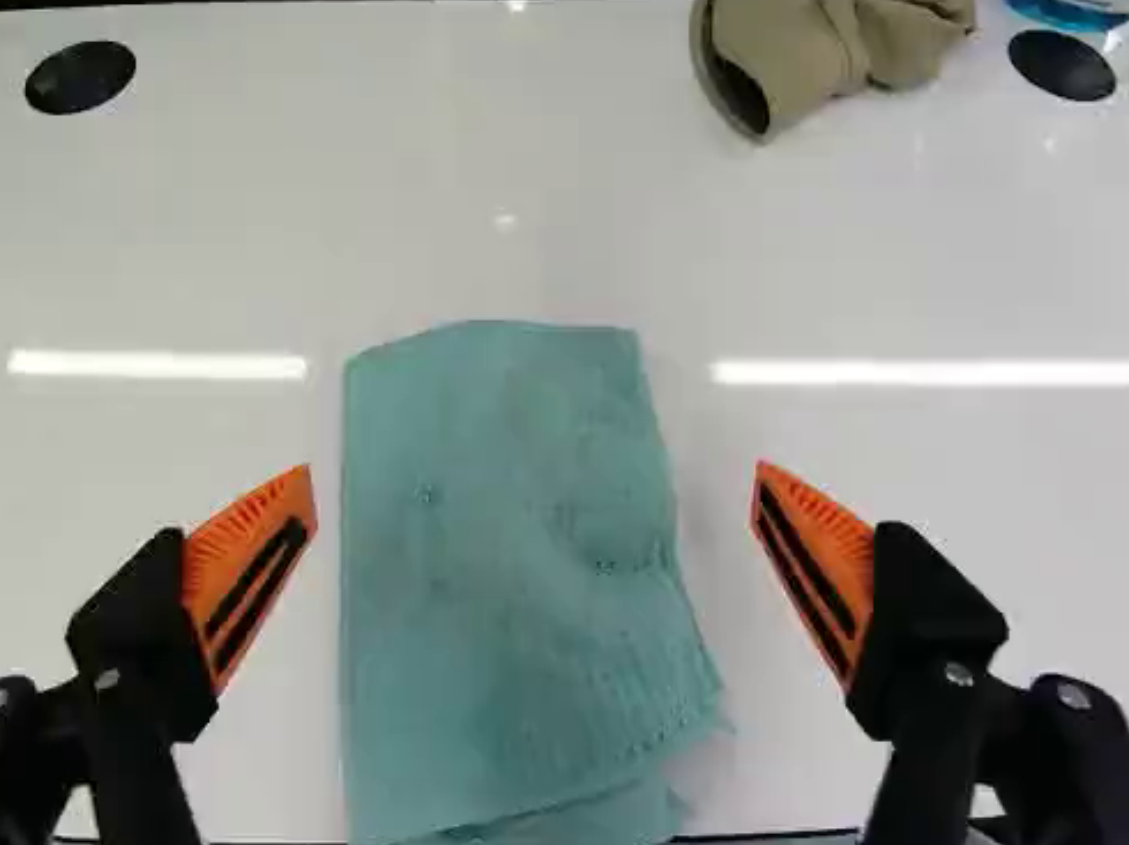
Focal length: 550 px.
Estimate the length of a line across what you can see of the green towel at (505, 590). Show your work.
Physical size ≈ 16.1 cm
Edges: (341, 598), (679, 582)
Apparent size = √((679 - 341)² + (598 - 582)²) = 338 px
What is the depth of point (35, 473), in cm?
30.7
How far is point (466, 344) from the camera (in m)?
0.313
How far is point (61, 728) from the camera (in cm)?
10.0
